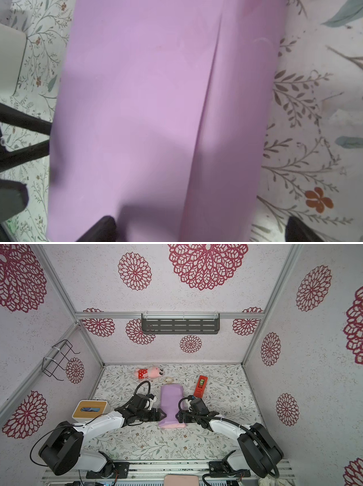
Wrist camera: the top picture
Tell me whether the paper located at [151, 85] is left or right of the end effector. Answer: left
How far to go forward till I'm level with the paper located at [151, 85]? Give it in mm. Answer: 23 millimeters
